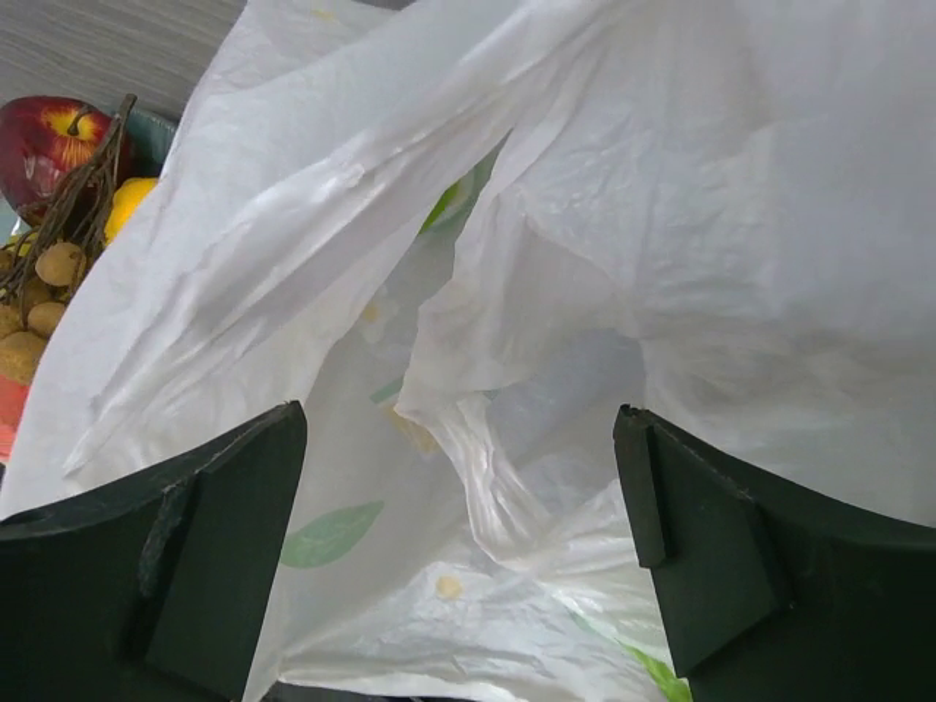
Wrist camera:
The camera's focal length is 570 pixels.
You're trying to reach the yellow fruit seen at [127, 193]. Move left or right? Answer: That's left.
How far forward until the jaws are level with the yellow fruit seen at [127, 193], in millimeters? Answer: 192 millimeters forward.
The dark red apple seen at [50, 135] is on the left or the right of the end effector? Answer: Hmm, left.
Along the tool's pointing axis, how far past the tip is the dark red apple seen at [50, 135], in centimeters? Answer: Roughly 21.6 centimeters ahead of the tips.
